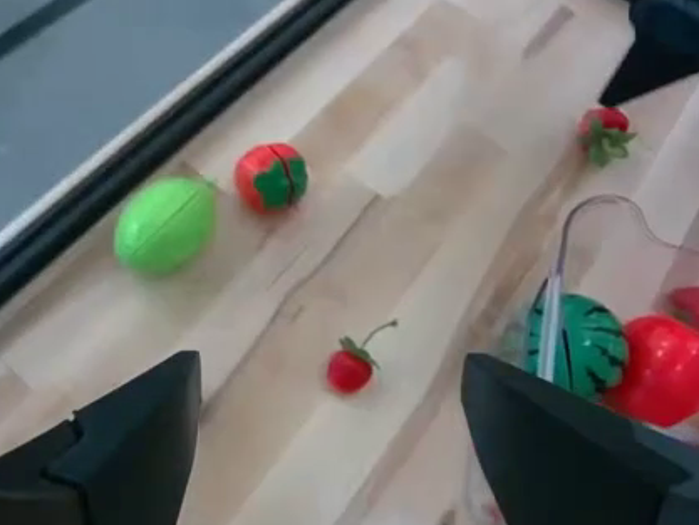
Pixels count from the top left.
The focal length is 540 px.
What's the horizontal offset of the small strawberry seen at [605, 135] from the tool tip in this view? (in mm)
221 millimetres to the right

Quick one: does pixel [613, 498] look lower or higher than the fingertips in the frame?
lower

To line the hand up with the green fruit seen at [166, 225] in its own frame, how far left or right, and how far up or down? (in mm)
79 millimetres to the left, then 22 millimetres down

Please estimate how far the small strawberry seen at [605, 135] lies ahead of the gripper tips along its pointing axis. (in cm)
30.5 centimetres

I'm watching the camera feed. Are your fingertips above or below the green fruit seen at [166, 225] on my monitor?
below

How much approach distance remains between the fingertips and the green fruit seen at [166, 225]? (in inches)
8.2 inches

